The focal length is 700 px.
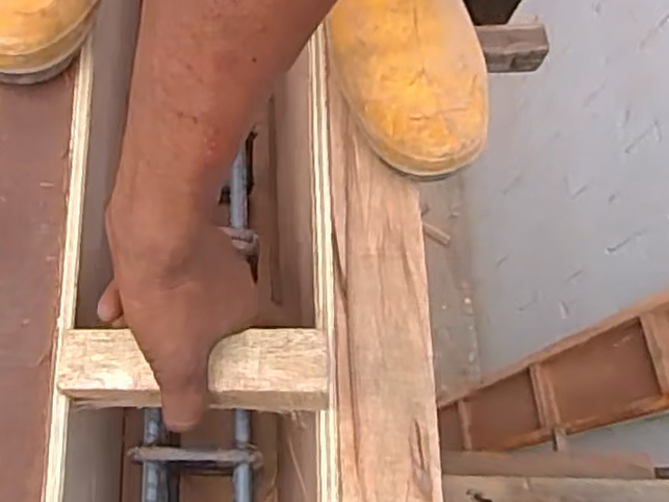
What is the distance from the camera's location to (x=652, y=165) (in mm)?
2382

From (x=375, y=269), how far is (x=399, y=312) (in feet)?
0.103

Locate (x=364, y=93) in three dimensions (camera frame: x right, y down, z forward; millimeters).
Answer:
(16, -101, 459)

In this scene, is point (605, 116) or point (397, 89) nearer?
point (397, 89)

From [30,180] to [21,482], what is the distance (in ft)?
0.607

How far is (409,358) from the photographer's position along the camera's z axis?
0.439 meters

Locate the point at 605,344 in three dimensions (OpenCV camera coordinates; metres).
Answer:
(0.804, 0.287, 2.308)

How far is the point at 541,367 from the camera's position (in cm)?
258.0

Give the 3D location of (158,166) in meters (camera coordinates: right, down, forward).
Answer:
(-0.074, -0.035, 0.282)

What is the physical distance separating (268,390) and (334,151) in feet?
0.598

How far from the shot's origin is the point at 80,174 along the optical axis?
0.439m

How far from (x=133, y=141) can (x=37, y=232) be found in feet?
0.559

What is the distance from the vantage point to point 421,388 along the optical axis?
17.13 inches

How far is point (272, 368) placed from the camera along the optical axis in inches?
14.66

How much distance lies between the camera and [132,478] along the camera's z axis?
2.116 feet

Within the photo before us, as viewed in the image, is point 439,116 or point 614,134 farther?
point 614,134

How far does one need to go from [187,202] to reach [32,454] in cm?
19.5

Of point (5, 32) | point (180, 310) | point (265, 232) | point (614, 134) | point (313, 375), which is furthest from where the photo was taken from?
point (614, 134)

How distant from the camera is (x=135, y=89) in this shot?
0.902ft

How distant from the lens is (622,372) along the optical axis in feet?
7.186

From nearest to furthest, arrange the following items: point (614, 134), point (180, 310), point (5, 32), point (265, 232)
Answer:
point (180, 310) → point (5, 32) → point (265, 232) → point (614, 134)
